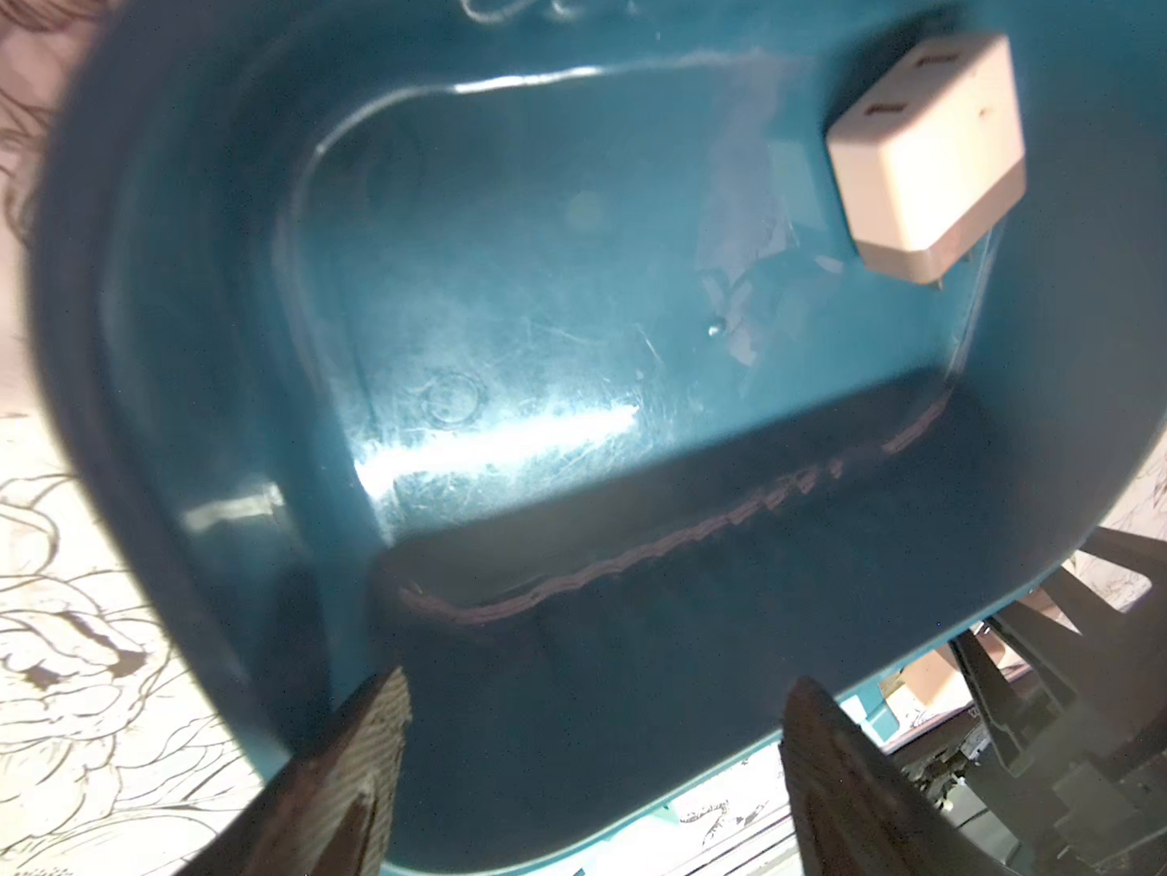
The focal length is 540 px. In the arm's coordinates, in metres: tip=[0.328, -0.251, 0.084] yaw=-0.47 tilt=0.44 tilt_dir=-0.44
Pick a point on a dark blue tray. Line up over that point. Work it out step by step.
Dark blue tray: pixel (507, 407)
Where the gripper would land: (496, 498)
Error right in the picture ≈ 0.005 m
Error up in the picture ≈ 0.026 m
Picture right, in the arm's axes = (cos(yaw), sin(yaw)) = (cos(-0.47), sin(-0.47)) = (0.892, -0.453)
Picture up, in the arm's axes = (-sin(yaw), cos(yaw)) = (0.453, 0.892)
Move = error right × picture right + error up × picture up = 0.005 × (0.892, -0.453) + 0.026 × (0.453, 0.892) = (0.016, 0.021) m
Goal = tip + move = (0.328, -0.251) + (0.016, 0.021) = (0.344, -0.230) m
Distance to move = √(0.016² + 0.021²) = 0.026 m
Lined up to begin with (within 0.02 m)? 0.026 ≥ 0.02, so no
